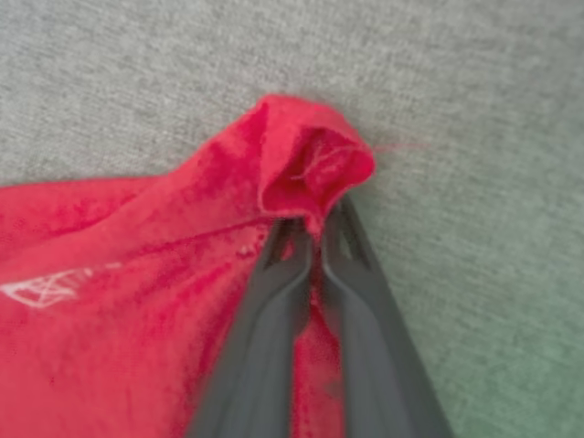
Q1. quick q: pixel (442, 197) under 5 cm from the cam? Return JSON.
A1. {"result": false}

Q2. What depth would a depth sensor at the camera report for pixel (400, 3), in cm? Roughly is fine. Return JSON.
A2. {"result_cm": 9}

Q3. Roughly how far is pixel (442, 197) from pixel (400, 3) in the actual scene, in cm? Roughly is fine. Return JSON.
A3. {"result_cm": 4}

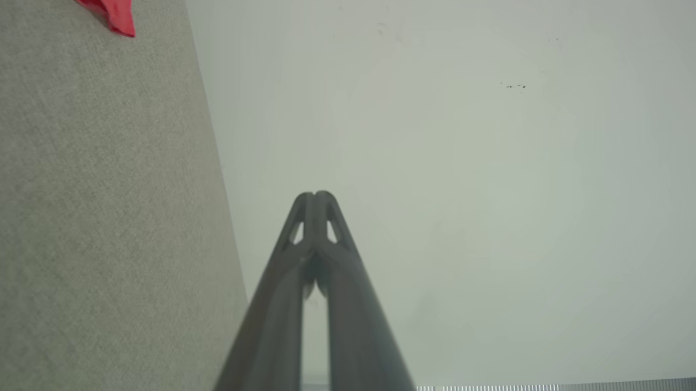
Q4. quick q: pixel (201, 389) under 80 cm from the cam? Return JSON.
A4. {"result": true}

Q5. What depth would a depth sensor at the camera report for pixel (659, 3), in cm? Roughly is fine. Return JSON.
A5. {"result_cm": 50}

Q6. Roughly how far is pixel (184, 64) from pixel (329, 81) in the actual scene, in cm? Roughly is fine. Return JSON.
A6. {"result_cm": 29}

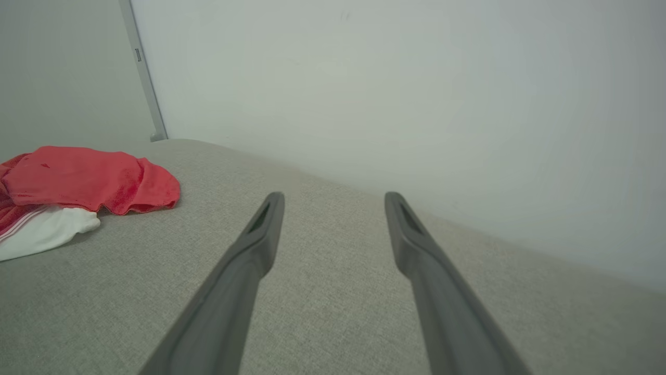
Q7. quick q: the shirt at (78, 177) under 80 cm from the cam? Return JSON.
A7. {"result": true}

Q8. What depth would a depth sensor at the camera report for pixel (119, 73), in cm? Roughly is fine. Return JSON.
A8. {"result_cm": 77}

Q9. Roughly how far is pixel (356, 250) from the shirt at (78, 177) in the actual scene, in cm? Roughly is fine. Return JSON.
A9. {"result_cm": 39}

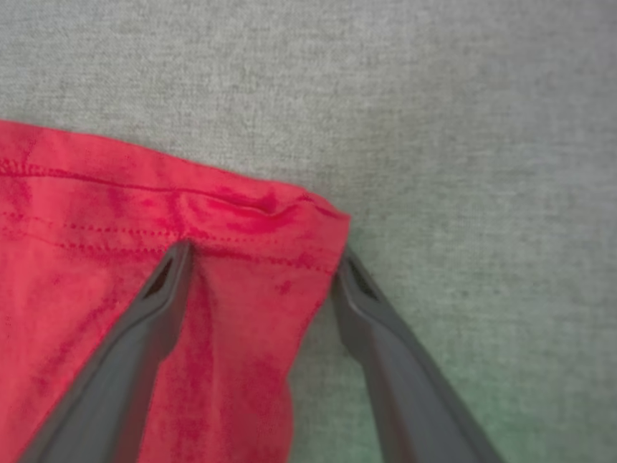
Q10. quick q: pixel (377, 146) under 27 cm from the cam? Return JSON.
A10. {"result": true}

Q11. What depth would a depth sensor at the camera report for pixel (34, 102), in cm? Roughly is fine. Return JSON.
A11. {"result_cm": 12}

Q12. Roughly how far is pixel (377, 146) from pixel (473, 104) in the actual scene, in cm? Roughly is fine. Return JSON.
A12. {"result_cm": 3}

